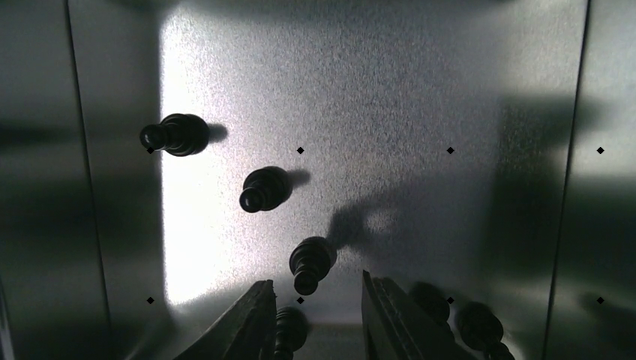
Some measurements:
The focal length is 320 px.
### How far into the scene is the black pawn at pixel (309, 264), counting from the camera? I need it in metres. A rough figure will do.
approx. 0.12 m

